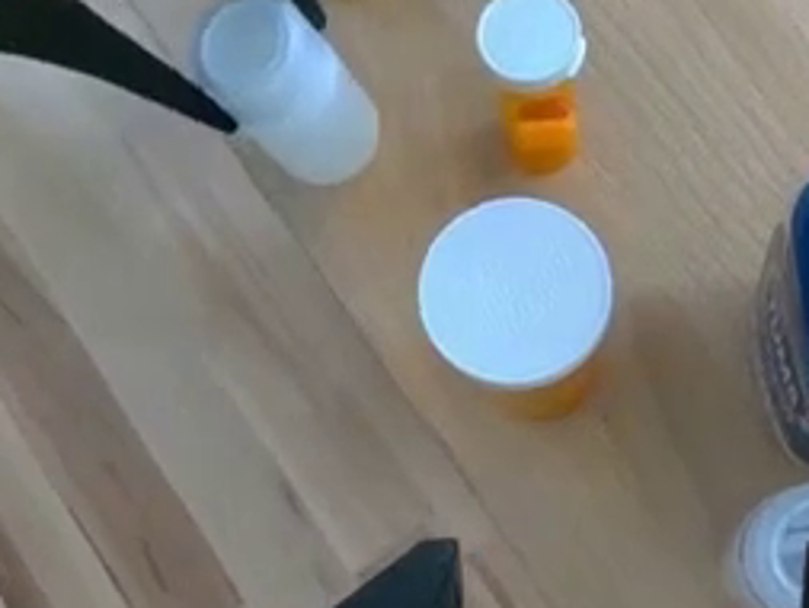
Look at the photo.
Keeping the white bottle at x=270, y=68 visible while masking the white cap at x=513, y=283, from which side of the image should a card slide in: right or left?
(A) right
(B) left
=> (A)
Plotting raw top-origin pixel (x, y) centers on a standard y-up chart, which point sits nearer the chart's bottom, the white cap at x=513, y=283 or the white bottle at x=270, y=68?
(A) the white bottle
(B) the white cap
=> (A)
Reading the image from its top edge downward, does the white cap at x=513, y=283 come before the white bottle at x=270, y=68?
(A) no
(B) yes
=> (A)
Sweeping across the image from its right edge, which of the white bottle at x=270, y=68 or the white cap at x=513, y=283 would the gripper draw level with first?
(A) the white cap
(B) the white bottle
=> (A)
